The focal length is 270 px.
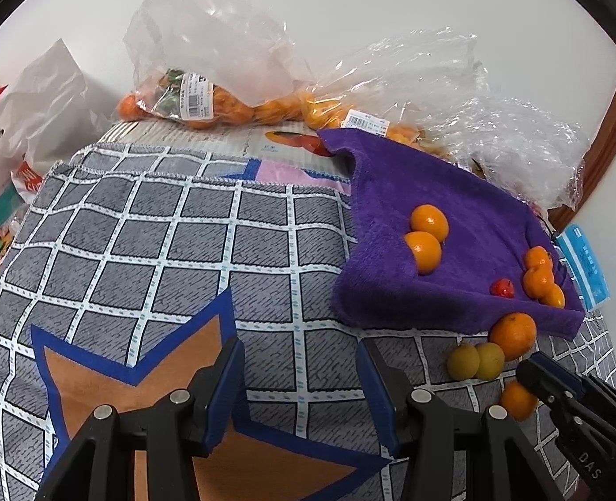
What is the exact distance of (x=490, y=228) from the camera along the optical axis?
292 mm

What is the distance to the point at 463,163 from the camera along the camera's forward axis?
0.33 meters

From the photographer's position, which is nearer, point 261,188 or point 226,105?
point 261,188

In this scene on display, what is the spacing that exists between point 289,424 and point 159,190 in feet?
0.62

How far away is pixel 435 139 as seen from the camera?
33.9 centimetres

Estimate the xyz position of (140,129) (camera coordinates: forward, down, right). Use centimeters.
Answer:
(25.4, -14.9, -19.5)

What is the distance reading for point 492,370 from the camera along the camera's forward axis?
5.67 inches

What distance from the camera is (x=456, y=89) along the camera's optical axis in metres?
0.31

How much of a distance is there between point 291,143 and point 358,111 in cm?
11.6

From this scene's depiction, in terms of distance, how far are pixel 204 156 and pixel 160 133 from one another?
88 millimetres

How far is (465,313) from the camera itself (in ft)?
0.52

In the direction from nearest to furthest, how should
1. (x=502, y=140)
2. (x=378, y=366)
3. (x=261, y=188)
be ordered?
(x=378, y=366) → (x=261, y=188) → (x=502, y=140)

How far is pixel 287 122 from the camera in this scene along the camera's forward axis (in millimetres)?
334

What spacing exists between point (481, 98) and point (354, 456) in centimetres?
45.4

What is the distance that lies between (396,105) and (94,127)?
0.45 metres

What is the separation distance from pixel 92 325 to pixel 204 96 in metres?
0.23

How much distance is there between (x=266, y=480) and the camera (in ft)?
0.28

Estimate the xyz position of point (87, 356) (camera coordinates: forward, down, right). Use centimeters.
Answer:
(9.6, 5.1, -11.3)

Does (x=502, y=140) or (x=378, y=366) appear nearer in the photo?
(x=378, y=366)

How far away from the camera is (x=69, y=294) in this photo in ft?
0.38

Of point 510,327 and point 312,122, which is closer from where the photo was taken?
point 510,327

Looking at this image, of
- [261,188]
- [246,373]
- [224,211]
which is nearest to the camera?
[246,373]

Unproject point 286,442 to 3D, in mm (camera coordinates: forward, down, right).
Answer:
(102, 88, -10)
